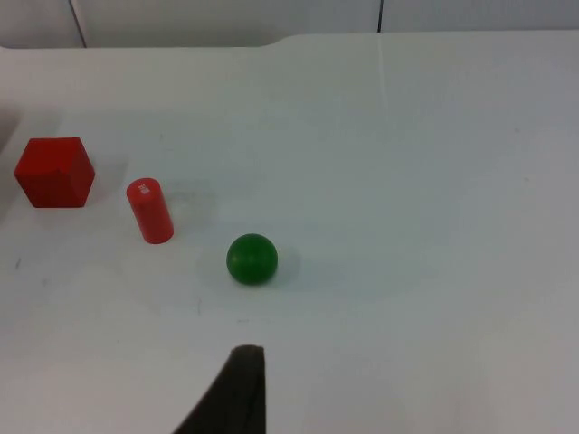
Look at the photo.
### What would you say the width of the ball at [251, 259] is? (Unit: inches)
around 1.7 inches

### Let's figure out how wide the cylinder at [151, 211] is. (Unit: inches)
around 1.1 inches

### If I'm looking through this camera, how far away is the ball at [251, 259]? (Unit: inches)
around 17.9 inches

### If I'm looking through this camera, how far away is the cylinder at [151, 211]? (Unit: inches)
around 18.8 inches

